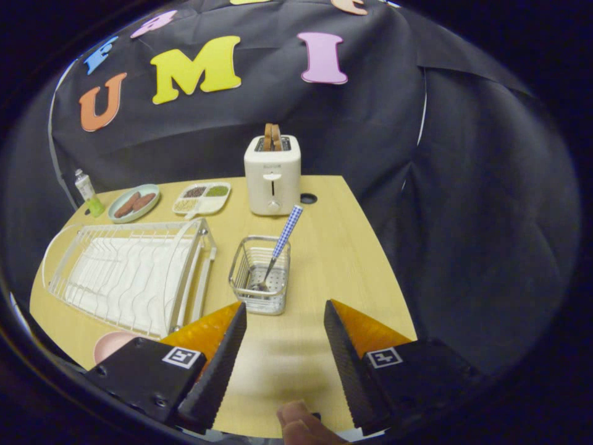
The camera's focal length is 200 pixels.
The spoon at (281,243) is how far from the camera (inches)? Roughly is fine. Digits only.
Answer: 11
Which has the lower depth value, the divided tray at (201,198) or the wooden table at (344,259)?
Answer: wooden table
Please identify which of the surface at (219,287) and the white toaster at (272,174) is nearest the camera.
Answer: surface at (219,287)
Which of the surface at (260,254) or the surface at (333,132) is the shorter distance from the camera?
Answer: surface at (260,254)
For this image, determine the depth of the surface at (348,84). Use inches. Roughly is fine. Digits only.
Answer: 21
